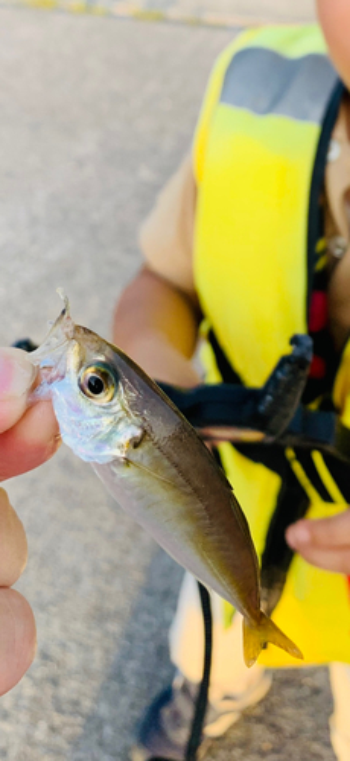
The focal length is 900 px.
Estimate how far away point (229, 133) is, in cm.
62.6
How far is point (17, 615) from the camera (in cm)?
39.4
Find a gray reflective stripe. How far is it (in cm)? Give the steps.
Position in the image: (279, 84)
Opposite edges: (224, 79), (332, 89)
Size in pixels = √((332 − 224)² + (89 − 79)²) = 108 px
Physical size ≈ 7.5 cm
Distance = focal length × physical size / size in pixels = 900 × 7.5 / 108 = 62.5 cm
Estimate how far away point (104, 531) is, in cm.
78.9
